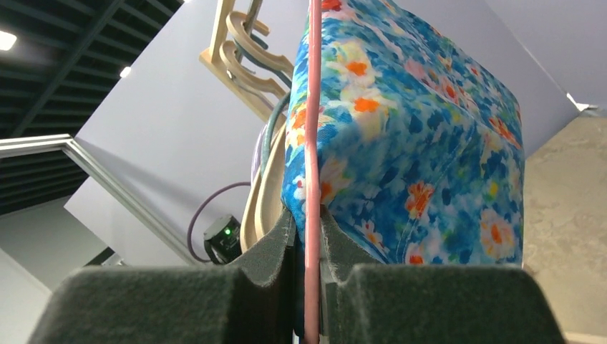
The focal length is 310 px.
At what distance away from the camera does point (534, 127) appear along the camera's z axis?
801 mm

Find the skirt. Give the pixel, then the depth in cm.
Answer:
(415, 136), 15.9 cm

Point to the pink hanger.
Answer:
(312,143)

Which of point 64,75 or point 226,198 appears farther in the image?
point 64,75

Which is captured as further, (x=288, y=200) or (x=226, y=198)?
(x=226, y=198)

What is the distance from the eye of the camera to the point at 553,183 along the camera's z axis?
0.633 metres

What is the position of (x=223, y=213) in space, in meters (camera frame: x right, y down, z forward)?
(-0.252, 0.108, 0.915)

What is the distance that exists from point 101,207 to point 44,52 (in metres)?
1.703

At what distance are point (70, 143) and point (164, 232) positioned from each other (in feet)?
1.187

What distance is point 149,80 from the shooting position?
0.839 metres

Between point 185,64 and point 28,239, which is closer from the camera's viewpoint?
point 185,64

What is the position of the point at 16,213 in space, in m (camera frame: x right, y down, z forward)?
(-2.821, 0.354, 2.961)

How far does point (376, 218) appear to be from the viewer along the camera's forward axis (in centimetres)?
15.6

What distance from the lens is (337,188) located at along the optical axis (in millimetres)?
136

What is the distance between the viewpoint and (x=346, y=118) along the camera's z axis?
0.446ft

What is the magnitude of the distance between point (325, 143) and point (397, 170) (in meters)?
0.051

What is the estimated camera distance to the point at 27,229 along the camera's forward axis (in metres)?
2.925

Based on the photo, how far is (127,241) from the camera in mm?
970

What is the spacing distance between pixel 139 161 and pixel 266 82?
0.700 m
